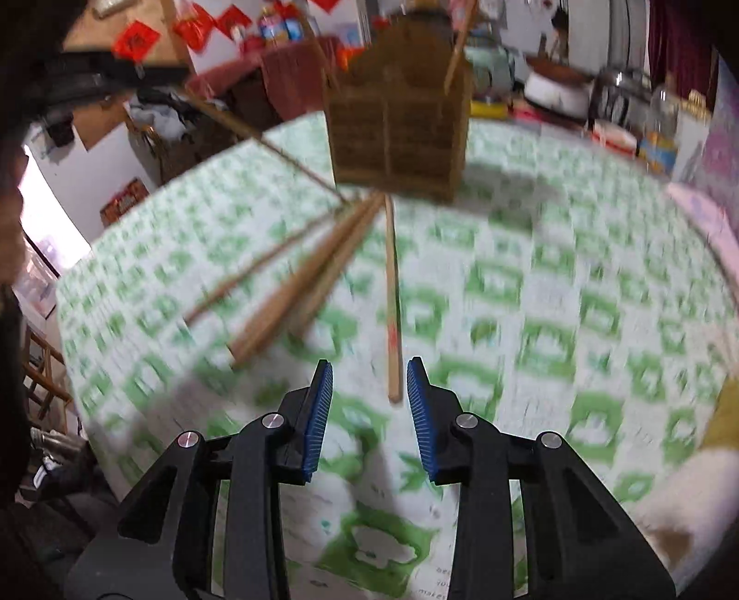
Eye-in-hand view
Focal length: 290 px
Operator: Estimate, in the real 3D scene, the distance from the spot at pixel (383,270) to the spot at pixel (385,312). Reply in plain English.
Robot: Taking depth into account, the spot at pixel (383,270) and the spot at pixel (385,312) are 1.6 inches apart.
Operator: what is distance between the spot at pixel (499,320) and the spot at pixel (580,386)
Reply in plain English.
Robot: The distance from the spot at pixel (499,320) to the spot at pixel (580,386) is 2.8 inches.
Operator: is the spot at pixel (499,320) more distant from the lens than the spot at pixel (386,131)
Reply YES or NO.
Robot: NO
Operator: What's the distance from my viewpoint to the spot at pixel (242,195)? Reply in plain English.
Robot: The camera is separated from the spot at pixel (242,195) by 12.8 inches.
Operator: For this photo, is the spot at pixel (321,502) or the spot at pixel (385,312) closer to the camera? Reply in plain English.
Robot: For the spot at pixel (321,502) versus the spot at pixel (385,312), closer to the camera is the spot at pixel (321,502).
